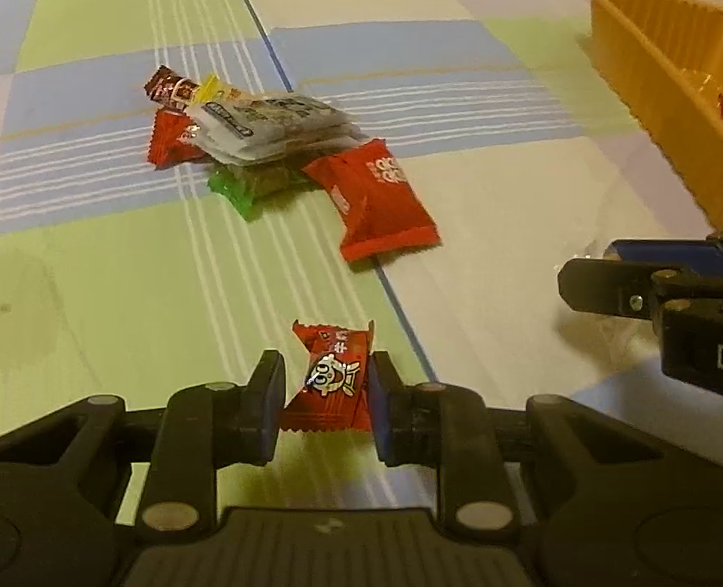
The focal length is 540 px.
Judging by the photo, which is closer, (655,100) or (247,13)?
(655,100)

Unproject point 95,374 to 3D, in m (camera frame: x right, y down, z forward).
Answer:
(-0.103, 0.034, 0.193)

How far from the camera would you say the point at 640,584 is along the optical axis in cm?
4.9

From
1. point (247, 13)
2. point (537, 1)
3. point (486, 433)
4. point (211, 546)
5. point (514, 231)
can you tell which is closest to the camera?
point (211, 546)

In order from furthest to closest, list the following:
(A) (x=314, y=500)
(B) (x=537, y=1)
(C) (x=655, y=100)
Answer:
(B) (x=537, y=1) → (C) (x=655, y=100) → (A) (x=314, y=500)

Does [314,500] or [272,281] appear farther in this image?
[272,281]

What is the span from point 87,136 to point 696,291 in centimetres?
29.2

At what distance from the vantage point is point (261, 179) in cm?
24.6

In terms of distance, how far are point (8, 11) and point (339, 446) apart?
42.5 centimetres

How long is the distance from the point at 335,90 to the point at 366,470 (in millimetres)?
226

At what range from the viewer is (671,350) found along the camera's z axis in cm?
12.2

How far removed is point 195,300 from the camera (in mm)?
219

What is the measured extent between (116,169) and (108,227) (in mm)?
40

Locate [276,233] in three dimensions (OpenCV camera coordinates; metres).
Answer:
(-0.039, -0.027, 0.246)

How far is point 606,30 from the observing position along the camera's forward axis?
0.332 meters

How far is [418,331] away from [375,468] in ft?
0.207

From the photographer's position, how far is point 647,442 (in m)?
0.079

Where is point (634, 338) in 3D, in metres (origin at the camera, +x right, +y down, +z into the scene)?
(0.132, 0.024, 0.237)

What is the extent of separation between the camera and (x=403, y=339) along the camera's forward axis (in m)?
0.225

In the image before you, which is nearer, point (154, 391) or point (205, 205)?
point (154, 391)

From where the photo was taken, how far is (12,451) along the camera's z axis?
0.240ft

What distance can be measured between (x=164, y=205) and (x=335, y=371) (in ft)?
0.461

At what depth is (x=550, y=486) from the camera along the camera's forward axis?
0.082 meters
